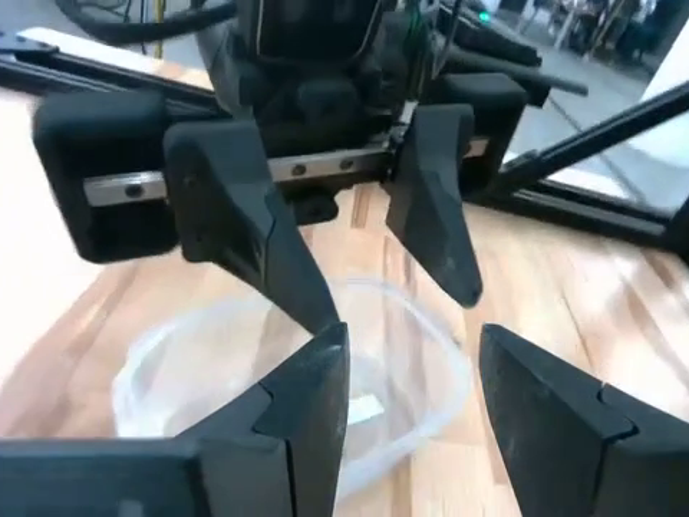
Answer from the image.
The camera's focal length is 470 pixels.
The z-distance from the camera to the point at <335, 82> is 17.9 cm.
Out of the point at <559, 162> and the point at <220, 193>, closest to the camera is the point at <220, 193>.
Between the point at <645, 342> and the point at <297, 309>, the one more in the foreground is the point at <297, 309>.
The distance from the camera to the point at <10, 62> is 51.8 cm.
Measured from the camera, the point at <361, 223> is 48.0 cm away.
